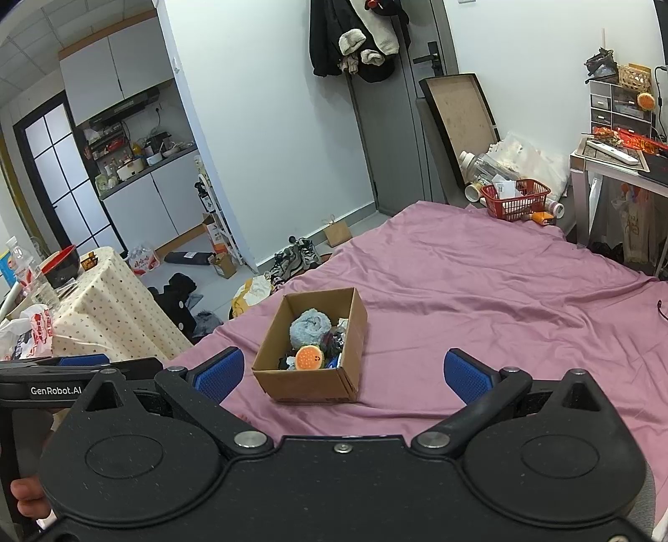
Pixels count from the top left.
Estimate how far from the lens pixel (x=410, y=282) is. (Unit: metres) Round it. Estimated at 0.66 metres.
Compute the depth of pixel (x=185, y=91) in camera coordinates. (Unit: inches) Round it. Close to 45 inches.
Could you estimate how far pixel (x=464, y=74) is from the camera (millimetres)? 944 millimetres, roughly.
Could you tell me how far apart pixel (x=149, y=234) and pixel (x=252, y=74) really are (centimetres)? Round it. Straight line: 162 centimetres.
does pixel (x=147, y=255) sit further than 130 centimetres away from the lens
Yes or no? yes
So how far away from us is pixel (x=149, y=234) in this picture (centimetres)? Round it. Depth: 219 centimetres.
